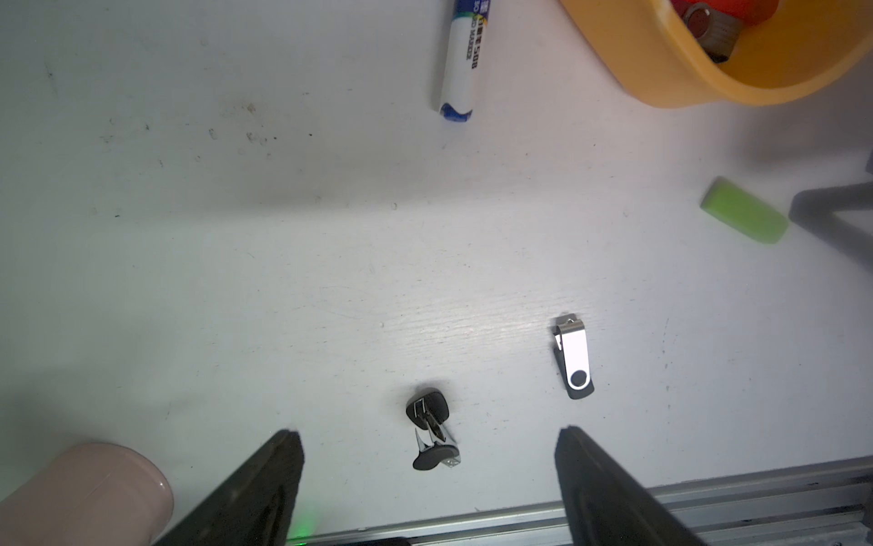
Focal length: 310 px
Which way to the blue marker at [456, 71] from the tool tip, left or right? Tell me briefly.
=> Right.
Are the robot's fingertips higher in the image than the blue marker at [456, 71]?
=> Nope.
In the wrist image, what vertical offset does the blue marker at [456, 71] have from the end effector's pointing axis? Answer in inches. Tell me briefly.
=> Approximately 4.1 inches up.
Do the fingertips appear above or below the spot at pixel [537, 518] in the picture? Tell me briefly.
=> The fingertips appear above the spot at pixel [537, 518] in the picture.
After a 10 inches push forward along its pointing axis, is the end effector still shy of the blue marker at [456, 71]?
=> nope
